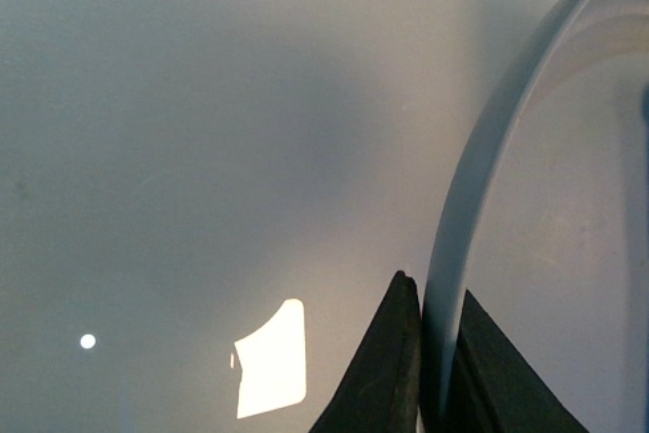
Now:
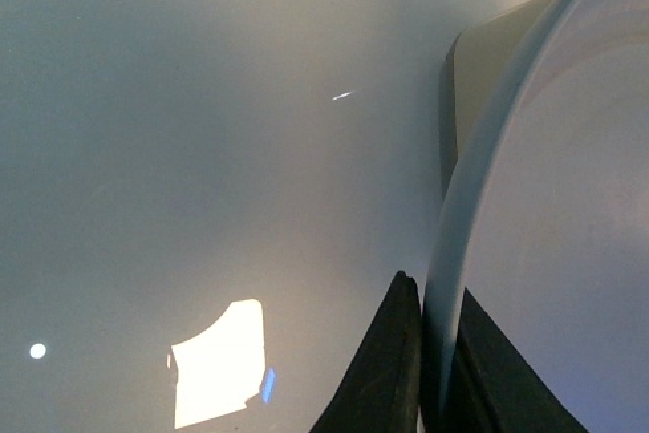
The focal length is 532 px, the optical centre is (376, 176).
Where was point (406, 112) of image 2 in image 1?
hidden
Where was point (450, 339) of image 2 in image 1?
on the gripper
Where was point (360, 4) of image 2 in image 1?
[449, 18]
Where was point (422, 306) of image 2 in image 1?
on the gripper
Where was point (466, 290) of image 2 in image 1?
on the gripper
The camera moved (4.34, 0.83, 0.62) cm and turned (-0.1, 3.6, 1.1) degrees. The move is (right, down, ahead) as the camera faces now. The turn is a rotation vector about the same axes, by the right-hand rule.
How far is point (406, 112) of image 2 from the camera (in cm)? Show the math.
In image 1: hidden, so can't triangulate
Estimated depth ≈ 44.8 cm
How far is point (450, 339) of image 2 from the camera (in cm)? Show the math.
In image 1: it moves with the camera, so can't triangulate
Estimated depth ≈ 7.9 cm
